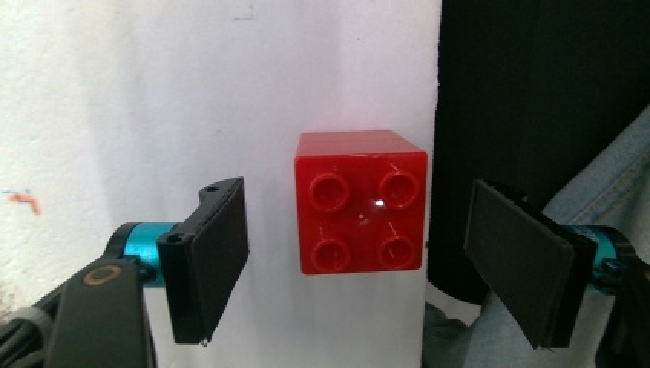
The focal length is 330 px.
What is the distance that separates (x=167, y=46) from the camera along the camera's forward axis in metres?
0.113

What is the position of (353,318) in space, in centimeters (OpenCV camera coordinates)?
(1.3, 5.7, 14.1)

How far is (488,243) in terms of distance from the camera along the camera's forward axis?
0.091m

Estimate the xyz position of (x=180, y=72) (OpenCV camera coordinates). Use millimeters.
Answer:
(-50, -39, 115)

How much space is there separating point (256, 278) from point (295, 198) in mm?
38

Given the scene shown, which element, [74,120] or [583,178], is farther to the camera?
[583,178]

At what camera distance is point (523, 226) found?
0.255 ft

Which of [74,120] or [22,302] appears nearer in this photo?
[74,120]

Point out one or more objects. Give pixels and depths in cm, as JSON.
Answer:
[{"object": "red block", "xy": [361, 201], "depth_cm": 7.5}, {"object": "white table", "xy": [115, 98], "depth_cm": 11.7}]

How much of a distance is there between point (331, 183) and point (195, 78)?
72 mm

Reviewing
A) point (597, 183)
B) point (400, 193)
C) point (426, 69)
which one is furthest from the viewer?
point (597, 183)

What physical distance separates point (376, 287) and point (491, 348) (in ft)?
0.394

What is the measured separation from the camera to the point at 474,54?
19.7 centimetres

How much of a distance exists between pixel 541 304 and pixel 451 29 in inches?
6.76

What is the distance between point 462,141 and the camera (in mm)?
211

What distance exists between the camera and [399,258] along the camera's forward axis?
0.259 ft

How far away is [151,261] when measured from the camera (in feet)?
0.248

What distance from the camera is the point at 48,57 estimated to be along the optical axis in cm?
11.4
